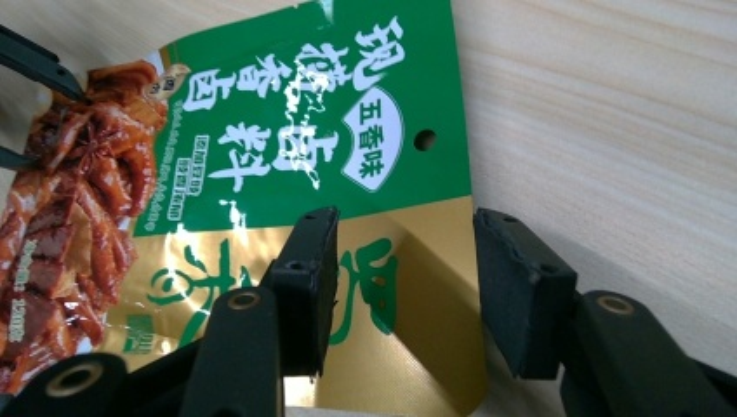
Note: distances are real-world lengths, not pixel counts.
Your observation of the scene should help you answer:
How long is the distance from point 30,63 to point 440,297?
212mm

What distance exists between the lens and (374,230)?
5.01 inches

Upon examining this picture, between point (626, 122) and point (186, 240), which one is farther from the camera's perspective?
point (186, 240)

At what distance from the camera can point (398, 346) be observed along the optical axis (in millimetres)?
113

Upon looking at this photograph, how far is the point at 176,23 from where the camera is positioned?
0.209 m

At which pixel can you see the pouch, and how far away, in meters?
(409, 287), 0.118 meters

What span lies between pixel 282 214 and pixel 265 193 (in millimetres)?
12

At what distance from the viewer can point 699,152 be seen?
0.112 metres

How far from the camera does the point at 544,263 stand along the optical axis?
0.071 metres

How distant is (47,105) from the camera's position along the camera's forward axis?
0.209 metres

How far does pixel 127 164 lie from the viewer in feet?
0.545

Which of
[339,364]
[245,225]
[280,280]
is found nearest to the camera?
[280,280]

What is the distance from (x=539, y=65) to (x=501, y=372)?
4.16 inches

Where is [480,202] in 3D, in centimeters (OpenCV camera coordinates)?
(3.8, -0.2, 12.7)

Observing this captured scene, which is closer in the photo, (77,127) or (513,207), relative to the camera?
(513,207)

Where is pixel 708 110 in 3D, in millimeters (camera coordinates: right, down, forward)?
(104, -30, 114)

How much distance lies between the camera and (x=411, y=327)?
0.373 feet
